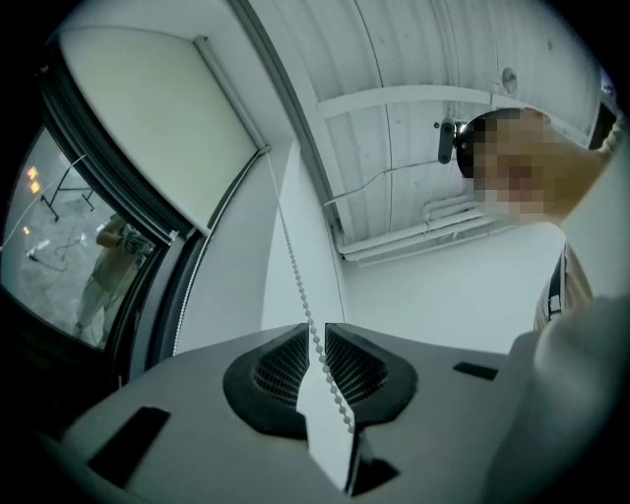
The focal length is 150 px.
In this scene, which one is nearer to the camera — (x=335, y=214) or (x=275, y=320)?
(x=275, y=320)

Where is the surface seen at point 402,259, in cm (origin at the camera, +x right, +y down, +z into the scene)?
(109.7, 10.2, 176.4)

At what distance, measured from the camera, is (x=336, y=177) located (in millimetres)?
1107

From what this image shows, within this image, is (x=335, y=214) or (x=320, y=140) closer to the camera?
(x=320, y=140)

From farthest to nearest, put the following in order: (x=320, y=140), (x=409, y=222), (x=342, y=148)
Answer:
(x=409, y=222) → (x=342, y=148) → (x=320, y=140)

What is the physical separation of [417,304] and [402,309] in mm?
193

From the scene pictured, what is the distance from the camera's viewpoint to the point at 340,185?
116.5cm

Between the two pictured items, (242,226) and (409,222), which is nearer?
(242,226)

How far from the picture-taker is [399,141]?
1016 mm

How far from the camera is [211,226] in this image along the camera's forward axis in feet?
1.252

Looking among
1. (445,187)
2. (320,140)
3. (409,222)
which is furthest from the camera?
(409,222)

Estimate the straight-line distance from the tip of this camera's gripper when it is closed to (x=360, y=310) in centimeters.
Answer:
166.1

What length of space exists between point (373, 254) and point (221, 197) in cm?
150.5

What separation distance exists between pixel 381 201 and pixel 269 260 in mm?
1639

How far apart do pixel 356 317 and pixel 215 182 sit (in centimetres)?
167.8

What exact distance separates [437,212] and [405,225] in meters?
0.505

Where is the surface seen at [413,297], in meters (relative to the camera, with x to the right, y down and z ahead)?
(1.096, 0.524, 1.471)

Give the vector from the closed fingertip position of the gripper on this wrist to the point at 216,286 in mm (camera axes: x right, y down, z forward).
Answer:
(-209, 18, 151)

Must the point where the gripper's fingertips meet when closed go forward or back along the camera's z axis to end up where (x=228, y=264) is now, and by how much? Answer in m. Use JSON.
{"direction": "forward", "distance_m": 0.174}

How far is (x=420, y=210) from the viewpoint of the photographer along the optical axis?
163.9 centimetres

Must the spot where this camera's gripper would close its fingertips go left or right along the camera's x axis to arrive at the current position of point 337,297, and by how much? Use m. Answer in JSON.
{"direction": "right", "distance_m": 0.114}

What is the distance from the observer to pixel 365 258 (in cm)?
184.6

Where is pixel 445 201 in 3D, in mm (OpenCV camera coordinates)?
(1588, -621, 1452)

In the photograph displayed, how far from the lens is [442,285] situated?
1425 millimetres

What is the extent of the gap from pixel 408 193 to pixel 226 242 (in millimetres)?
1779

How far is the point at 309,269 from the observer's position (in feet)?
1.667

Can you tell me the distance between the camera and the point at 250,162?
0.649 m
